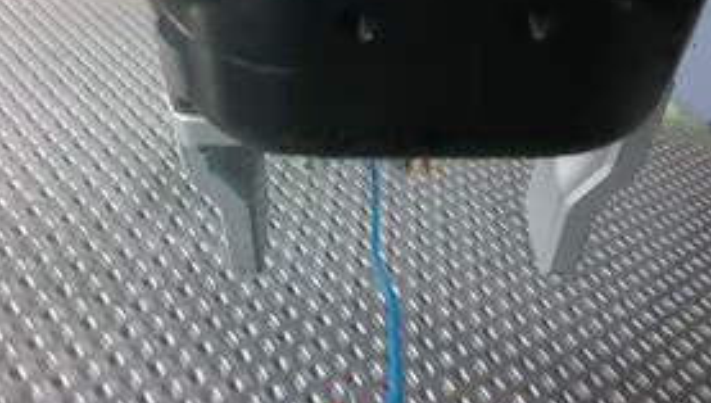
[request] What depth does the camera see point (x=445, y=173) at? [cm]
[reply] 61.1
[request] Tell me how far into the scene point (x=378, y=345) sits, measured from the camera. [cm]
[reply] 44.0
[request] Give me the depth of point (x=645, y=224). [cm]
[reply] 61.9
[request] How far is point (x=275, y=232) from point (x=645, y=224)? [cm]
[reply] 30.3
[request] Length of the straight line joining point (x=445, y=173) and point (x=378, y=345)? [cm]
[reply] 20.7
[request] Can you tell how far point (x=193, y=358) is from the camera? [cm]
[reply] 39.8
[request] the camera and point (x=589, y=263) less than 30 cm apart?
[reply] no
